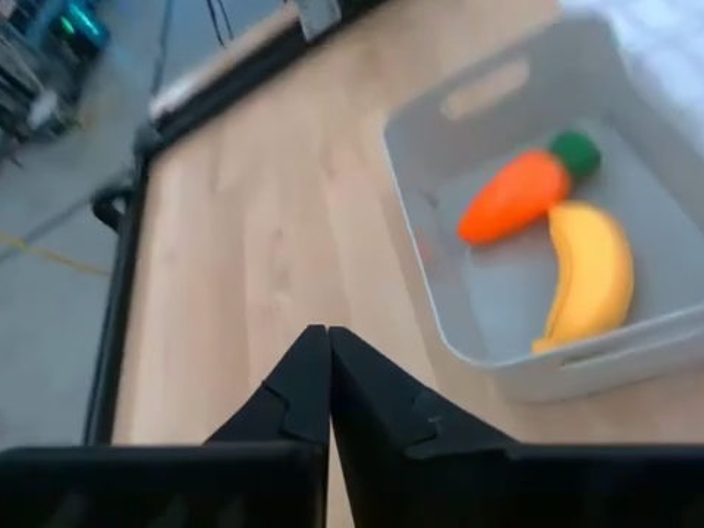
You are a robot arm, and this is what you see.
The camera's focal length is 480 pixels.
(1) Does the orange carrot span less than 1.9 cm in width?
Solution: No.
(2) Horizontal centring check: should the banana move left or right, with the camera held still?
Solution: Left.
